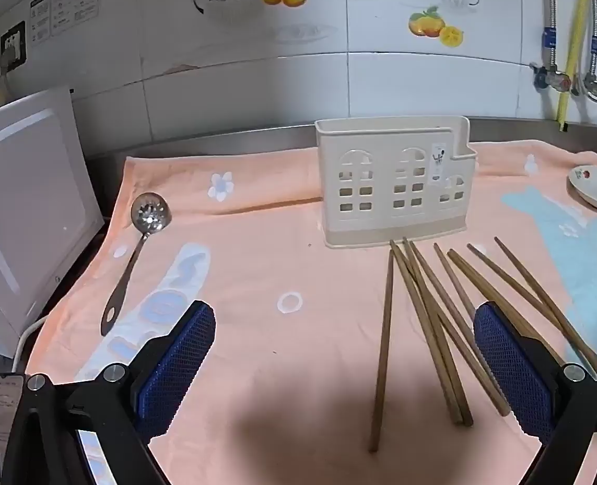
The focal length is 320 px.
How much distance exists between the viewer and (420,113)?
475 mm

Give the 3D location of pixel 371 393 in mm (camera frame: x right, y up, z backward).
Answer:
(51, -116, -221)

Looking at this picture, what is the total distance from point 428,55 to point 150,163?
47.3cm

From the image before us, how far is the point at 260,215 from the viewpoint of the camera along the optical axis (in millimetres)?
472

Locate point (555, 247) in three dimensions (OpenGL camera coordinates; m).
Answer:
(0.337, -0.014, -0.328)

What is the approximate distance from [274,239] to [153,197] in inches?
8.27

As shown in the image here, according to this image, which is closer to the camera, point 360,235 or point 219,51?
point 360,235

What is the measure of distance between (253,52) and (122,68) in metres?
0.223

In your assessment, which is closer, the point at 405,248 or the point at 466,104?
the point at 405,248

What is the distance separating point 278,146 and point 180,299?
26.9cm

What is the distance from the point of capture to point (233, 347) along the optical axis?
274 mm

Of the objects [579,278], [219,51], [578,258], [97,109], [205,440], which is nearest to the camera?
[205,440]

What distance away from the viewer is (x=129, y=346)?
0.279 meters

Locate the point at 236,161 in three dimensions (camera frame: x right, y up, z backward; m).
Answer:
(-0.096, 0.122, -0.476)

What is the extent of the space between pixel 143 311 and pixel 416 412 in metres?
0.283

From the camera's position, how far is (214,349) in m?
0.273

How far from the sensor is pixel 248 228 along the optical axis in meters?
0.447

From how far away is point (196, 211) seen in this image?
0.485 metres

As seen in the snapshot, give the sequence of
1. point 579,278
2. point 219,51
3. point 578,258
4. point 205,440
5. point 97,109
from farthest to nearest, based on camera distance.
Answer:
point 97,109
point 219,51
point 578,258
point 579,278
point 205,440

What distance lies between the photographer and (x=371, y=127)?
14.29 inches

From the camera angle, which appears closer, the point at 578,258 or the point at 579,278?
the point at 579,278

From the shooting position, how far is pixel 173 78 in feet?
1.413

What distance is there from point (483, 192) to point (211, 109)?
0.466 meters
